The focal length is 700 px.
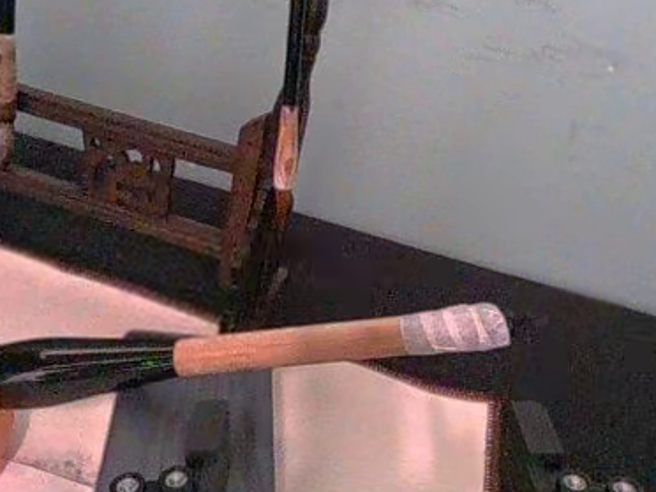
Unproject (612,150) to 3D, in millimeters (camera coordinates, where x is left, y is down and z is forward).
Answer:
(-180, -60, 432)

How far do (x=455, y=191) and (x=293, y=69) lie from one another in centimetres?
21.8

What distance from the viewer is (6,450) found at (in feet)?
0.900

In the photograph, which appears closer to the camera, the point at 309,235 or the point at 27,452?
the point at 27,452

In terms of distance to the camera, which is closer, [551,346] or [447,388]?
[447,388]

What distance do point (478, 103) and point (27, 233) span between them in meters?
0.287

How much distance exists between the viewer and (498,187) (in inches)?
18.18

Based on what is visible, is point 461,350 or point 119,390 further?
point 119,390

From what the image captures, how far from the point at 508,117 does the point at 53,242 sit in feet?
0.943

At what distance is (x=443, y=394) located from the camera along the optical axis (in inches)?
14.07

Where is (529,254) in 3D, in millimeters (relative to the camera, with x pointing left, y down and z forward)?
(-139, 6, 479)

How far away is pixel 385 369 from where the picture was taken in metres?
0.366

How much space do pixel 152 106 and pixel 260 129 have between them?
224 millimetres

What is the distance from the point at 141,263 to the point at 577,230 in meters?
0.281

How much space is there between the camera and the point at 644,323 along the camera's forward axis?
453mm

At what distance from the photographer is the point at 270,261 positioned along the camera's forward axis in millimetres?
339

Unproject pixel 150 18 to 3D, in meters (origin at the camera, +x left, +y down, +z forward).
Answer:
(0.122, -0.157, 0.470)

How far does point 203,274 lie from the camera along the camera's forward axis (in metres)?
0.403

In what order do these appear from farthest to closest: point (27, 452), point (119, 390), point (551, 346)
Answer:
point (551, 346) → point (27, 452) → point (119, 390)

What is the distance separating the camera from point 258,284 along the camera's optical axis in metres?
0.337

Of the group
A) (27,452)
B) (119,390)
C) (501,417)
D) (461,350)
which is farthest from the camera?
(501,417)

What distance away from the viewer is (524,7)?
406mm

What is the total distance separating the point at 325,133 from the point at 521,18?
0.485 feet
